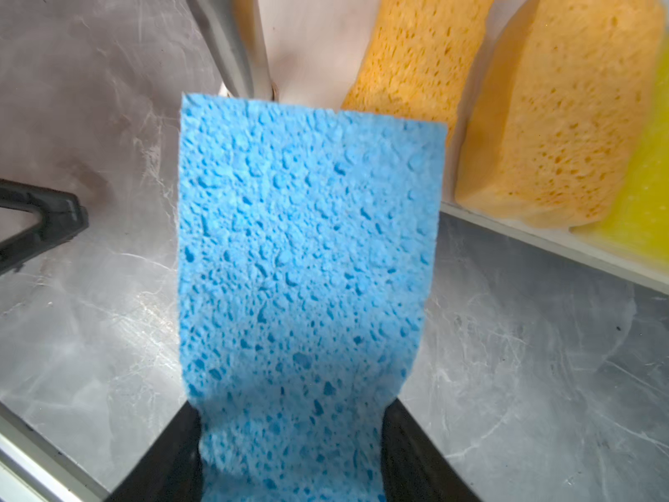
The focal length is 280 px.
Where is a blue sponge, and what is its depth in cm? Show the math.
Position in the image: (311, 190)
Opposite edges: (180, 295), (422, 317)
Apparent span = sqrt((422 - 180)^2 + (317 - 295)^2) = 243 px
Actual span: about 7.0 cm
Depth = focal length * actual span / apparent span = 280 * 7.0 / 243 = 8.1 cm
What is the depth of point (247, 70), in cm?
13.0
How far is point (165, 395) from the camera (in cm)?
23.2
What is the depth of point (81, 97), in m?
0.238
